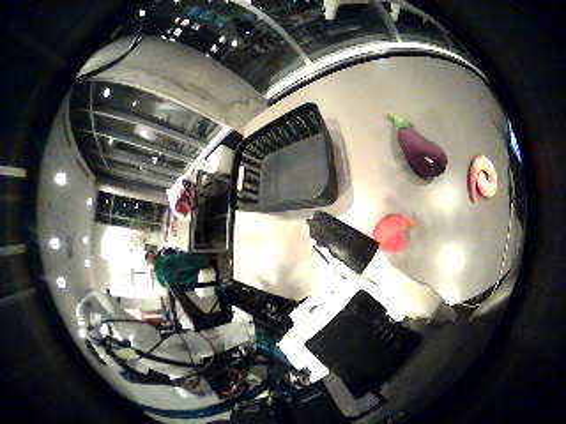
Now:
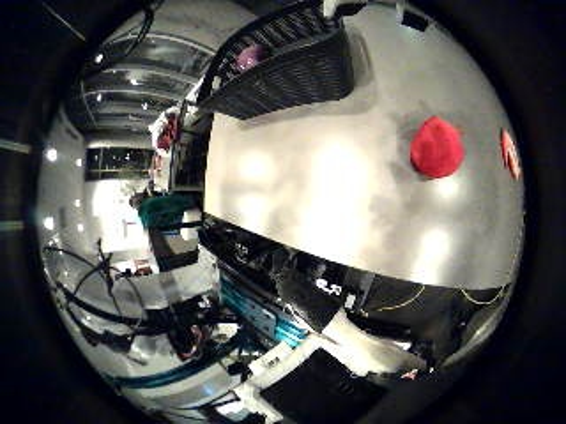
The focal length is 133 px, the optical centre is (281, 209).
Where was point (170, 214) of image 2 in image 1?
[186, 272]
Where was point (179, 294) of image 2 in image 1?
[223, 346]
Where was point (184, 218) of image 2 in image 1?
[200, 277]
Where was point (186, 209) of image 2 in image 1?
[201, 268]
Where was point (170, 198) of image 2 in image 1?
[187, 257]
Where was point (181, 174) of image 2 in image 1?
[194, 233]
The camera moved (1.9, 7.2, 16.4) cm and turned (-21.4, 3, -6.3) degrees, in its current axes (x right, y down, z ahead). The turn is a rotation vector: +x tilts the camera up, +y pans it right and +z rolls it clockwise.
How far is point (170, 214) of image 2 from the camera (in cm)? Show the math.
Same point in image 1: (186, 272)
Lens distortion: too large to triangulate
Depth ≈ 149.8 cm
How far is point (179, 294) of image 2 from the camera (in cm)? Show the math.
Same point in image 1: (223, 346)
Lens distortion: too large to triangulate
Depth ≈ 26.1 cm
